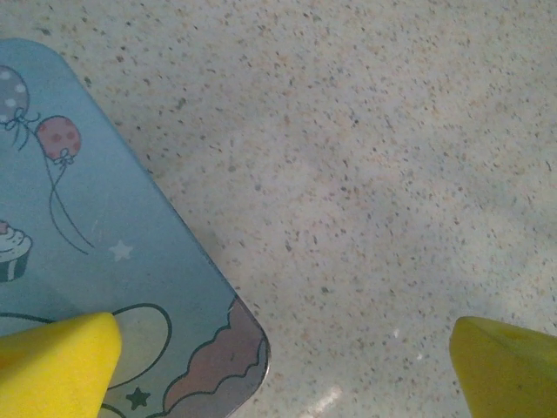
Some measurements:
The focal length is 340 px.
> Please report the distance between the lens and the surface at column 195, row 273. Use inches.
Approx. 4.0 inches.
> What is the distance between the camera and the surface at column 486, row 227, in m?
Approx. 0.221 metres.
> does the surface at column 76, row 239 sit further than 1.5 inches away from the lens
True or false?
True.
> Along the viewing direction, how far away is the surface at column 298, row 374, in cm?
Approx. 18.0 centimetres.
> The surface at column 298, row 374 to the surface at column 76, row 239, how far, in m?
Approx. 0.135 metres.
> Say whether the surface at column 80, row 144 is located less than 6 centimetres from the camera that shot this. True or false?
False.
